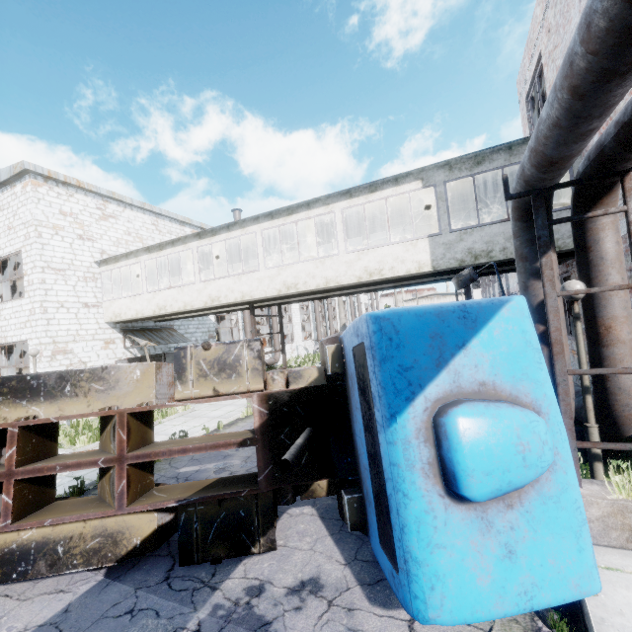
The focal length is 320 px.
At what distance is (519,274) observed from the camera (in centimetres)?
549

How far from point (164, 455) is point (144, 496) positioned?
899 millimetres

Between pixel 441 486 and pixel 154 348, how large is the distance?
1849 cm

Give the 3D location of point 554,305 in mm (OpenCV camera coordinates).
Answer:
(3358, -146, 4449)

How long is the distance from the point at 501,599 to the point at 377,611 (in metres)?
1.50

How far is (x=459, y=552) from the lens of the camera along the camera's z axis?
269cm

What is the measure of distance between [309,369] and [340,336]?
31.3 inches

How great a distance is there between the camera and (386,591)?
3.72m

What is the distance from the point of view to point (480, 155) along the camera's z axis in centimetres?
884

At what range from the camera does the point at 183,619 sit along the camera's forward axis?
3.62m

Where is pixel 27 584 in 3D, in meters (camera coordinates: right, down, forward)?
(-4.06, 3.76, 4.44)

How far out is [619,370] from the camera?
4168mm

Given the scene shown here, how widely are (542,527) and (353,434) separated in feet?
7.84

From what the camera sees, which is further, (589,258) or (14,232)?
(14,232)

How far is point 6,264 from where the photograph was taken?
2556 cm

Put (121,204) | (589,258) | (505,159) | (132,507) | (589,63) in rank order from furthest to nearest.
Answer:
(121,204) → (505,159) → (589,258) → (132,507) → (589,63)

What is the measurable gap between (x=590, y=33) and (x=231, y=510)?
624 cm

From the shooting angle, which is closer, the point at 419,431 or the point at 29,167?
the point at 419,431

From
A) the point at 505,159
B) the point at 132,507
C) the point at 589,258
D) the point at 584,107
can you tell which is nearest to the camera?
the point at 584,107

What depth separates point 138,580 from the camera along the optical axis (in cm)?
430

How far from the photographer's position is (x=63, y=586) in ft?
14.2

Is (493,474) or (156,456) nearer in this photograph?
(493,474)

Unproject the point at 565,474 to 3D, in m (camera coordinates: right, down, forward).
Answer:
(2.32, 1.47, 2.94)
